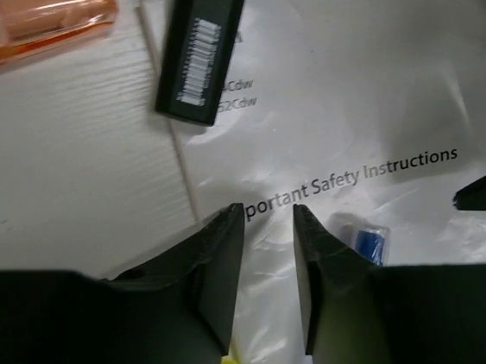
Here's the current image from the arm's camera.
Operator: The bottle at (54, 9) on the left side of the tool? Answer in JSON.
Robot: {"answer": true}
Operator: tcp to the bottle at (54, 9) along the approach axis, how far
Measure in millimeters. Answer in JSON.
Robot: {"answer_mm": 36}
